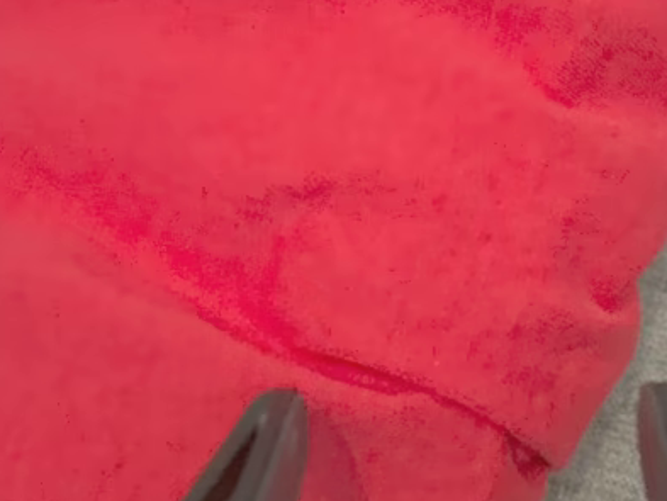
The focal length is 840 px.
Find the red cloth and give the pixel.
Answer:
(167,179)

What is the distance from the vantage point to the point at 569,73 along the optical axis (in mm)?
136

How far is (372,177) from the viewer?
5.36 inches

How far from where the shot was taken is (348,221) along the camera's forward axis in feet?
0.45

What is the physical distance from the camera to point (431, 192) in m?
0.13

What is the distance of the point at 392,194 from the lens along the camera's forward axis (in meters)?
0.13

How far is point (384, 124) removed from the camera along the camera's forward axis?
0.14 m
